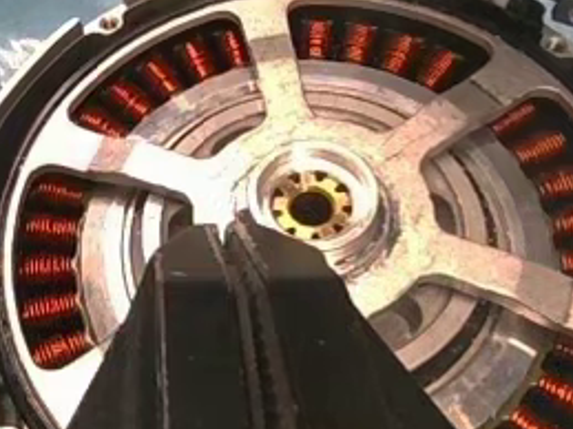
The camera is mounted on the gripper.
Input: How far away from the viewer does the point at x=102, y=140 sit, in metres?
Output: Close to 0.12 metres.
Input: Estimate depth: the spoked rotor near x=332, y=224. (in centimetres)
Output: 12 centimetres.
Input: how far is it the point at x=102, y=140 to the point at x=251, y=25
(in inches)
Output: Straight line: 1 inch.
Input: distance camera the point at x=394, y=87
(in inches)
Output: The point at x=394, y=87 sits about 5 inches away.
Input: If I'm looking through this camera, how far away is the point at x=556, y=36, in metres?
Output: Close to 0.13 metres.
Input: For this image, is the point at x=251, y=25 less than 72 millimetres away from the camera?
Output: no
